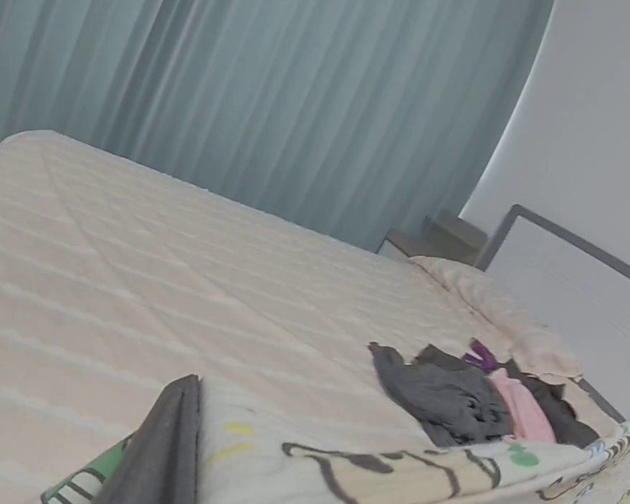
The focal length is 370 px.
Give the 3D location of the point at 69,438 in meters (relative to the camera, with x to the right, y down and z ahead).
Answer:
(-0.210, 0.183, 0.278)

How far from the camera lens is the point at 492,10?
5.289ft

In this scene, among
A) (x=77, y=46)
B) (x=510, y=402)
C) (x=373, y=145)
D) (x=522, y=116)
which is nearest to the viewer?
(x=510, y=402)

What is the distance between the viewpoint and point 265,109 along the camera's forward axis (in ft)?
4.706

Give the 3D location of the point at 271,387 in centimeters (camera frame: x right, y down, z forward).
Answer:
(-5.5, 19.2, 52.1)

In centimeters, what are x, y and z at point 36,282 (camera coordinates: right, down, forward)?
(-36.8, 5.5, 41.0)

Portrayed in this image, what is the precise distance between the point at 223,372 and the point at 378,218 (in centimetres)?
152.0

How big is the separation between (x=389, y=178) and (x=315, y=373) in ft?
4.507

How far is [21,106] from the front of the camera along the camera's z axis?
42.31 inches

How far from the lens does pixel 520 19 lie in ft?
5.565

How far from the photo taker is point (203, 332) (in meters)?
0.543

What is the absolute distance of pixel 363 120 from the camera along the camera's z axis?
1623 mm

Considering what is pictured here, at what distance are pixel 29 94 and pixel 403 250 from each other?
1.864m

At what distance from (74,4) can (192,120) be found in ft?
2.178

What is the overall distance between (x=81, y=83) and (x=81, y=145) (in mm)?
412

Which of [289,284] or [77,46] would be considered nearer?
[289,284]

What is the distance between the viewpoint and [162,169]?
4.566ft

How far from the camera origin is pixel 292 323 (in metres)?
0.717

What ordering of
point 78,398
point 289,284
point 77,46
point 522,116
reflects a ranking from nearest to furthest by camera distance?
point 78,398, point 289,284, point 77,46, point 522,116

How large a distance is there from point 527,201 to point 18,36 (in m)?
2.366

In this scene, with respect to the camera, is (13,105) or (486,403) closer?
(486,403)

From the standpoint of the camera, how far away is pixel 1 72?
0.980 meters

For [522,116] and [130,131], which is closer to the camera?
[130,131]
